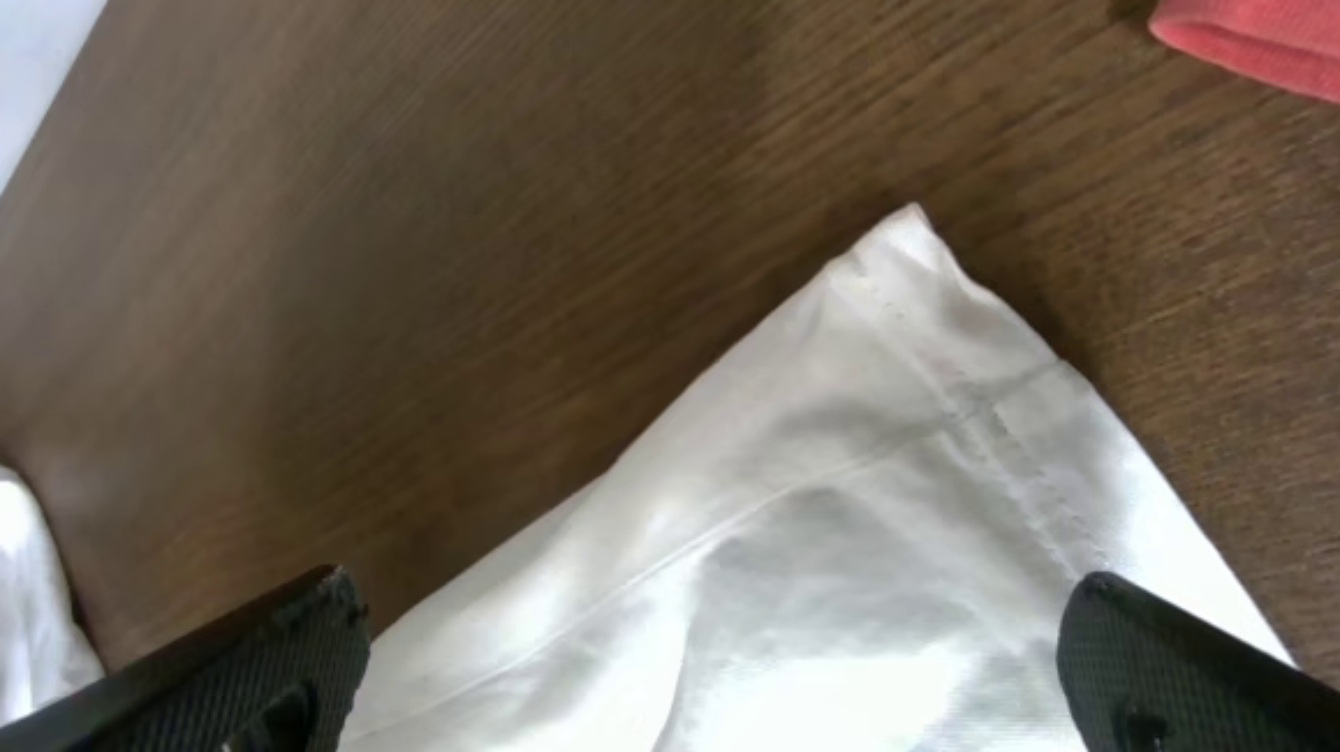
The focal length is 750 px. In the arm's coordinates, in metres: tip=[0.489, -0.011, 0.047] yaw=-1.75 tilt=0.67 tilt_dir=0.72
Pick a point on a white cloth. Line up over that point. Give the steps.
White cloth: pixel (790, 591)
Where the gripper would land: (864, 512)
Offset right in the image ≈ -0.015 m
Offset up in the image ≈ -0.019 m
Image right, in the arm's axes = (cos(yaw), sin(yaw)) = (cos(-1.75), sin(-1.75)) = (-0.178, -0.984)
Image up, in the arm's axes = (-sin(yaw), cos(yaw)) = (0.984, -0.178)
Move = offset right × image right + offset up × image up = -0.015 × (-0.178, -0.984) + (-0.019) × (0.984, -0.178) = (-0.016, 0.018) m
Goal = tip + move = (0.489, -0.011) + (-0.016, 0.018) = (0.473, 0.007) m
Distance to move = √((-0.016)² + 0.018²) = 0.024 m
Lined up before the move (within 0.02 m)? 0.024 ≥ 0.02, so no
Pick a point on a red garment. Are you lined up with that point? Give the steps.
Red garment: pixel (1313, 1)
Where the gripper would land: (864, 512)
Offset right in the image ≈ 0.063 m
Offset up in the image ≈ 0.078 m
Image right, in the arm's axes = (cos(yaw), sin(yaw)) = (cos(-1.75), sin(-1.75)) = (-0.178, -0.984)
Image up, in the arm's axes = (-sin(yaw), cos(yaw)) = (0.984, -0.178)
Move = offset right × image right + offset up × image up = 0.063 × (-0.178, -0.984) + 0.078 × (0.984, -0.178) = (0.066, -0.076) m
Goal = tip + move = (0.489, -0.011) + (0.066, -0.076) = (0.555, -0.087) m
Distance to move = √(0.066² + (-0.076)²) = 0.101 m
Lined up (within 0.02 m)? 0.101 ≥ 0.02, so no
